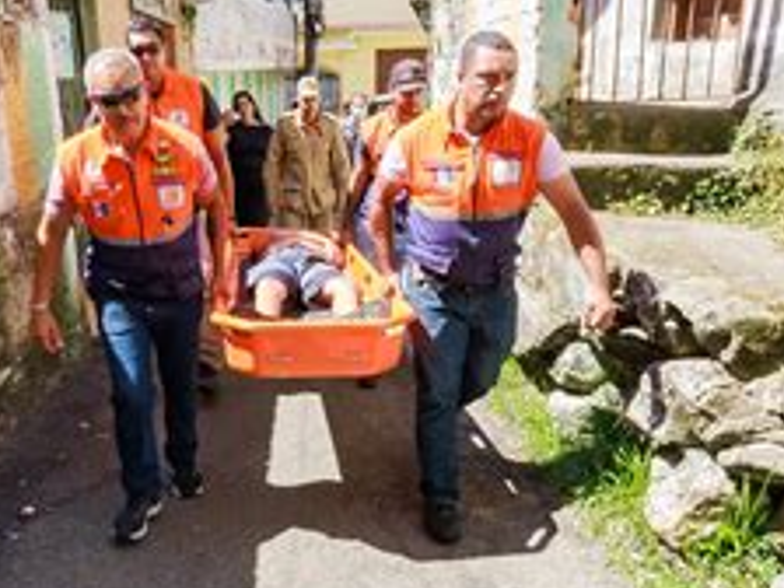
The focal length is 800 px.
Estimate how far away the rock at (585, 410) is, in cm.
404.5
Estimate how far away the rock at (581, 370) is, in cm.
407.0
